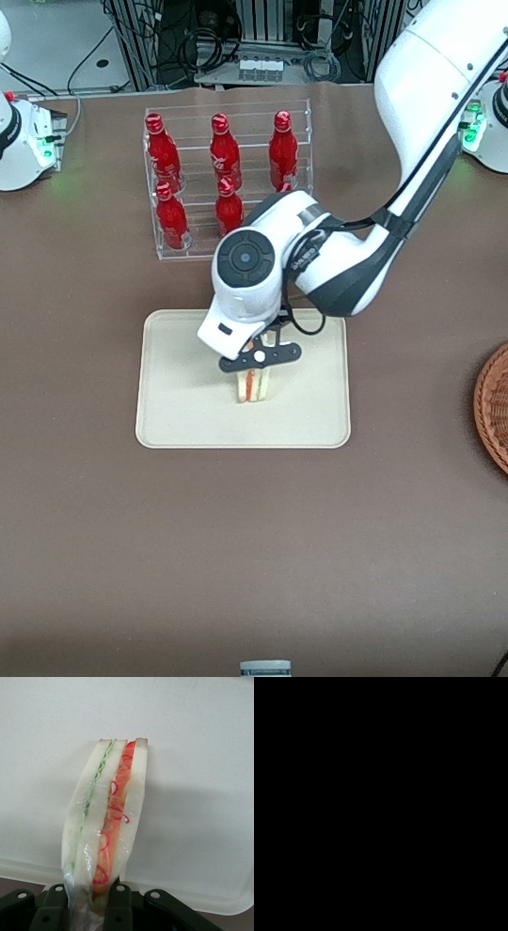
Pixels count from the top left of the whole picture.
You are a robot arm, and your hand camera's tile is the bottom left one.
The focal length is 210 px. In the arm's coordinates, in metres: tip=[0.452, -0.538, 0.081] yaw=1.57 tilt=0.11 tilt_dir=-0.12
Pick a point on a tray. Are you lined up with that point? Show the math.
Tray: at (205, 782)
Spot straight below the gripper: (96, 872)
Gap right in the image ≈ 0.113 m
Gap up in the image ≈ 0.059 m
Image right, in the arm's axes = (cos(yaw), sin(yaw)) = (cos(1.57), sin(1.57)) = (0.001, 1.000)
Image up, in the arm's axes = (-sin(yaw), cos(yaw)) = (-1.000, 0.001)
Move = gap right * image right + gap up * image up = 0.113 * (0.001, 1.000) + 0.059 * (-1.000, 0.001) = (-0.059, 0.113) m
New position = tip + move = (0.452, -0.538) + (-0.059, 0.113) = (0.393, -0.425) m
Distance to move = sqrt((-0.059)^2 + 0.113^2) = 0.127 m
Lined up (within 0.02 m)? 0.127 >= 0.02, so no
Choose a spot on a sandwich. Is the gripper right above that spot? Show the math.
Sandwich: at (107, 814)
Spot straight below the gripper: (96, 872)
Gap right in the image ≈ 0.010 m
Gap up in the image ≈ 0.056 m
Image right, in the arm's axes = (cos(yaw), sin(yaw)) = (cos(1.57), sin(1.57)) = (0.001, 1.000)
Image up, in the arm's axes = (-sin(yaw), cos(yaw)) = (-1.000, 0.001)
Move = gap right * image right + gap up * image up = 0.010 * (0.001, 1.000) + 0.056 * (-1.000, 0.001) = (-0.056, 0.010) m
New position = tip + move = (0.452, -0.538) + (-0.056, 0.010) = (0.396, -0.528) m
Distance to move = sqrt((-0.056)^2 + 0.010^2) = 0.057 m
Lined up (within 0.02 m)? 0.057 >= 0.02, so no
